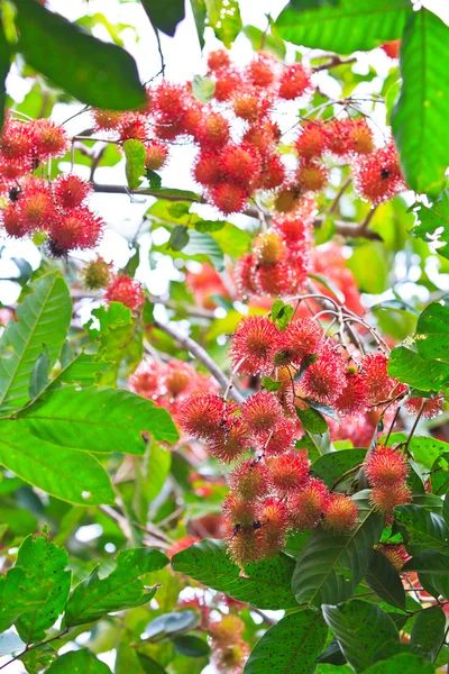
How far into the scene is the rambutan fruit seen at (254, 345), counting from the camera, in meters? 1.209 m
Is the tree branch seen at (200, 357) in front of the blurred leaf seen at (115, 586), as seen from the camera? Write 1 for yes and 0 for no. 0
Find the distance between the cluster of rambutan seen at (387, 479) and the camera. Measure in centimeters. 111.7 cm
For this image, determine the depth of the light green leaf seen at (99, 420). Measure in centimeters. 120.8 cm
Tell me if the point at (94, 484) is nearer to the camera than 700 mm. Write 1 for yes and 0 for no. 0
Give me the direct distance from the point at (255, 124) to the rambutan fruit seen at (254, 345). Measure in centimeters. 35.7 cm
